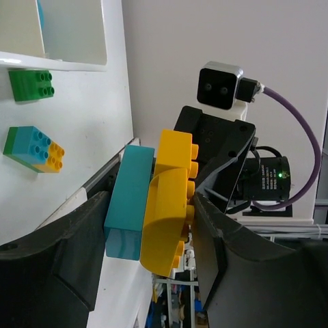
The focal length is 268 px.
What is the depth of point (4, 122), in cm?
27.1
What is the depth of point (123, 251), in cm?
14.2
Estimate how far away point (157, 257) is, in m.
0.147
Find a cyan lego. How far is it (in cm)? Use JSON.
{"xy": [127, 198], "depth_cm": 14.3}
